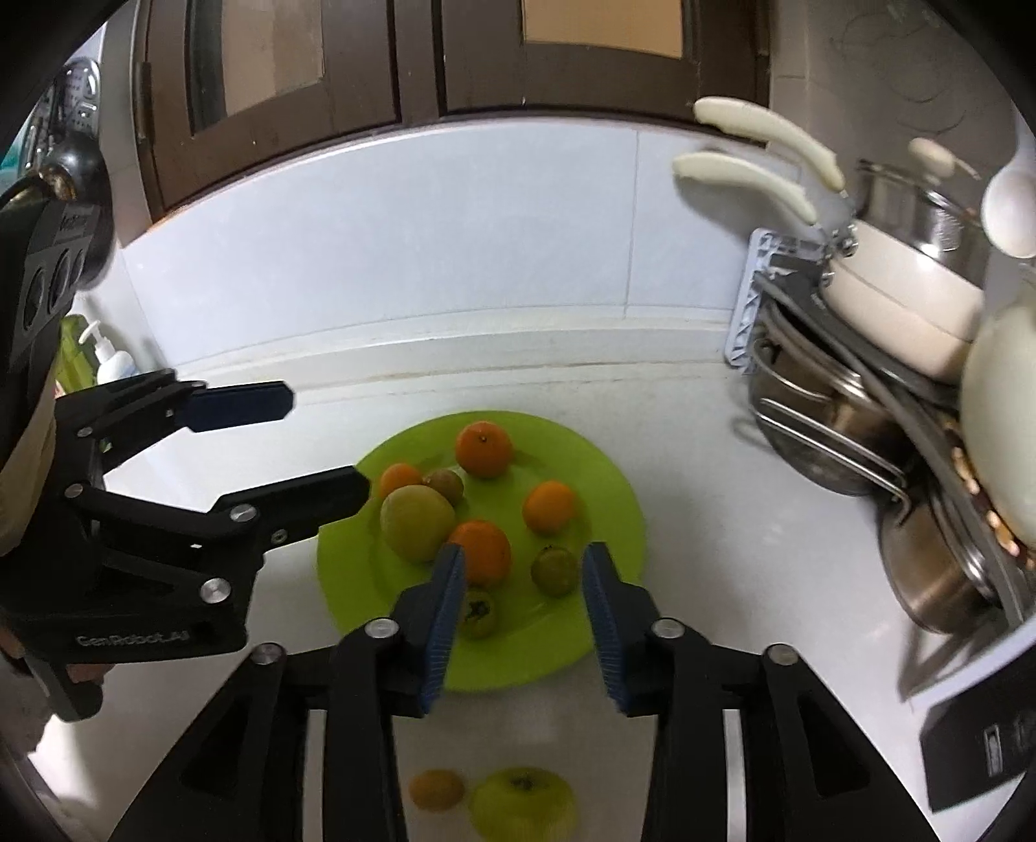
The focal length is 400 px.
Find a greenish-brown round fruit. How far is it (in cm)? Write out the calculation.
Position in the image: (555, 568)
Opposite edges: (538, 553), (573, 589)
Size in pixels = sqrt((573 - 538)^2 + (589 - 553)^2) = 50 px
Physical size ≈ 3.0 cm
Distance from the camera = focal length * physical size / size in pixels = 400 * 3.0 / 50 = 24.0 cm
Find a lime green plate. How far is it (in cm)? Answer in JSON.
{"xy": [541, 635], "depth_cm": 20.7}
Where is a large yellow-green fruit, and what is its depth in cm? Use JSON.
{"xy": [419, 519], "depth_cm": 23.0}
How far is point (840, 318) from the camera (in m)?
0.235
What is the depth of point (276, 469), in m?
0.323
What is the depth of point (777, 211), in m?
0.300
